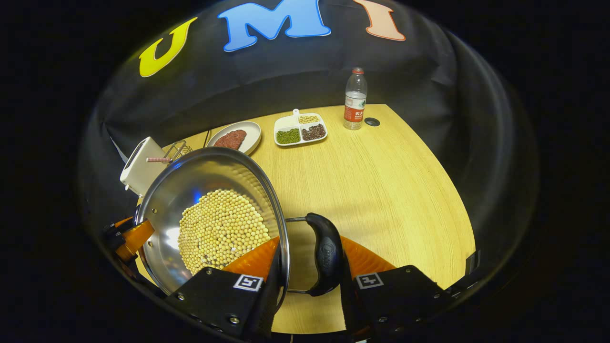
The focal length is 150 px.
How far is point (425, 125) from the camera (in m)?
0.53
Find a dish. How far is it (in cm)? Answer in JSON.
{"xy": [300, 128], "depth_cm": 44.7}
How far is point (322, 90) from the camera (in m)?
0.47
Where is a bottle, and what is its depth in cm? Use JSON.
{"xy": [355, 97], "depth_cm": 35.2}
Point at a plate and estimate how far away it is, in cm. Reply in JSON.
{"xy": [252, 135], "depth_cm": 47.2}
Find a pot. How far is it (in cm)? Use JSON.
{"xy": [209, 171], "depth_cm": 18.8}
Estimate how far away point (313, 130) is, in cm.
44.2
